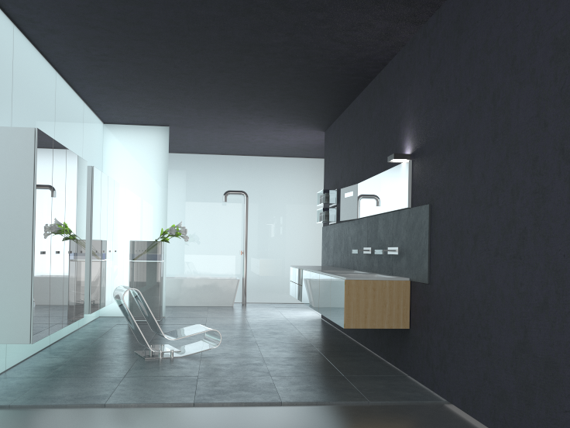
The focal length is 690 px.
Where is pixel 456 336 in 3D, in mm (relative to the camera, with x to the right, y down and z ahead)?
(1529, 1087, 6035)

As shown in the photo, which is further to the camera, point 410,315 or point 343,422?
point 410,315

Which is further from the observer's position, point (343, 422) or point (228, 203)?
point (228, 203)

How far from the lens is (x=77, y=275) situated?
30.4ft

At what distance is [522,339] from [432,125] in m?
2.83

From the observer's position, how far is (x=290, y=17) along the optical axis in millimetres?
7241

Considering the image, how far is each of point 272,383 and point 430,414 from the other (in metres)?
1.82

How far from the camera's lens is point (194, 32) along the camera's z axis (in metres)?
7.82

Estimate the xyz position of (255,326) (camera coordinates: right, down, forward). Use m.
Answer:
(-0.53, 2.00, 12.14)

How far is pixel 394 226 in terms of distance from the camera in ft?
27.0

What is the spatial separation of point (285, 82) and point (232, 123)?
138 inches

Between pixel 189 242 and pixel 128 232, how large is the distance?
156 inches

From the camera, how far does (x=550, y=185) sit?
441cm

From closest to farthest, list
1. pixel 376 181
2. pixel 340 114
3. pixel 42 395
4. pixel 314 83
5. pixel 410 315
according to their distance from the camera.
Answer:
pixel 42 395
pixel 410 315
pixel 376 181
pixel 314 83
pixel 340 114

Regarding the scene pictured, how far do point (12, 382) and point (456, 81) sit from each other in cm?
519

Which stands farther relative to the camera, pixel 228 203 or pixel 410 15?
pixel 228 203

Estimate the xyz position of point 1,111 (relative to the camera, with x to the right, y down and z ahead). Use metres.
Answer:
(-2.94, -1.06, 7.30)

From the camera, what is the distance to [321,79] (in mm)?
9782

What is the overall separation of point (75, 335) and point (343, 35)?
242 inches

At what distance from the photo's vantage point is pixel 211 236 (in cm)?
1753

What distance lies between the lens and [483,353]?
5407 millimetres

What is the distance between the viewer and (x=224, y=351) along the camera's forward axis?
29.9 ft

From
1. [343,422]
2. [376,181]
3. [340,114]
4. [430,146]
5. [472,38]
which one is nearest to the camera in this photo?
[343,422]
